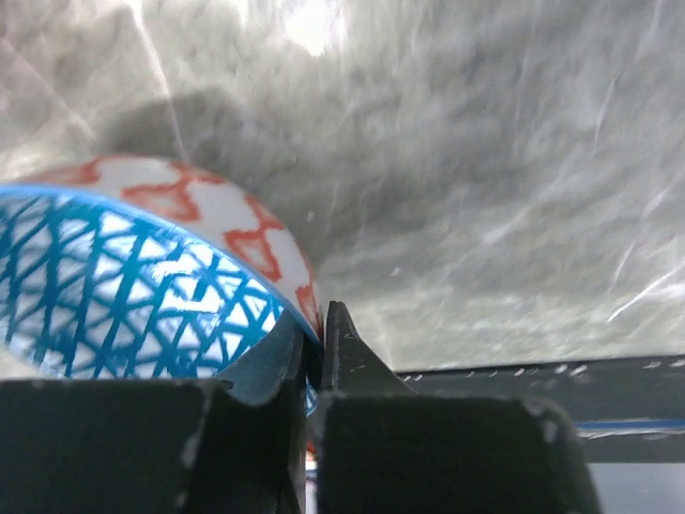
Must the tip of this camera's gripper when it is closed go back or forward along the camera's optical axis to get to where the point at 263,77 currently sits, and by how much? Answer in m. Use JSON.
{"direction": "back", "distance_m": 0.025}

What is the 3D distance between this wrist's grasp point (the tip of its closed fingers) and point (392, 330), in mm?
69

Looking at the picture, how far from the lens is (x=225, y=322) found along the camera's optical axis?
17.5cm

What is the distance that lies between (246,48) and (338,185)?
0.173ft

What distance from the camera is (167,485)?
0.097ft

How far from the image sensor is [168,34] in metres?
0.118

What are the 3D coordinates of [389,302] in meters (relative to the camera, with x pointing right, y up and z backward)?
(0.022, -0.020, -0.193)

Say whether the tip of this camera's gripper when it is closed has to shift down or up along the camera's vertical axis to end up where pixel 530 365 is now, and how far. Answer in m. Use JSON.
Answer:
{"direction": "down", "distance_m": 0.037}

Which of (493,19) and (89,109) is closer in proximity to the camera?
(493,19)

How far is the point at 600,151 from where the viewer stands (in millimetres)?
128

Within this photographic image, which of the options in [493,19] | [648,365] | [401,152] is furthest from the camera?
[648,365]

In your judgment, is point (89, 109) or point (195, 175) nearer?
point (195, 175)

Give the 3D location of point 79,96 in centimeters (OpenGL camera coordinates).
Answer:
(-8.6, 5.3, -13.6)

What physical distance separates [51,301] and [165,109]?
0.087 m

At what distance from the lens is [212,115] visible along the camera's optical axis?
13.5 cm

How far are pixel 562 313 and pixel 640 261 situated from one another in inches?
1.52

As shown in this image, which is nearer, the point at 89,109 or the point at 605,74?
the point at 605,74

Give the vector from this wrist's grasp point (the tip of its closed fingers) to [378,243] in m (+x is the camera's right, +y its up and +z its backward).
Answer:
(0.021, 0.024, -0.018)

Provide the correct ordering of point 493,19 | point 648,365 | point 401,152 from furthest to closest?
point 648,365
point 401,152
point 493,19

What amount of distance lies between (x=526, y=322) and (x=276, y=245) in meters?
0.132

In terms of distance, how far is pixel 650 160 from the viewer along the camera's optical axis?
12.8 cm

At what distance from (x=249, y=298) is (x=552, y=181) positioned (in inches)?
4.69

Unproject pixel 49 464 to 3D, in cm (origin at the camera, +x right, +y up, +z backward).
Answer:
(-2.1, -1.5, -3.0)

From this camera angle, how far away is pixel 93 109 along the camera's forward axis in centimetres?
13.9

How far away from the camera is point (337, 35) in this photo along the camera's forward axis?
0.372 feet

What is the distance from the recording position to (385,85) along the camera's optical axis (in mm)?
122

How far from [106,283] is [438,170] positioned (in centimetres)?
13.5
